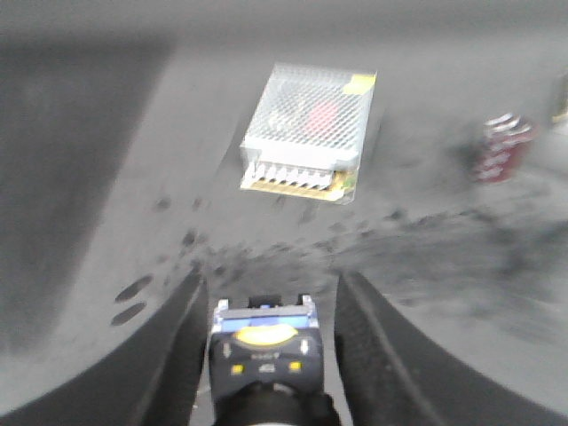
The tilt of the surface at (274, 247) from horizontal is 0 deg.
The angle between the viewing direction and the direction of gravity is 41 deg.
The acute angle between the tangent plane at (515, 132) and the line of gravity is 80 deg.
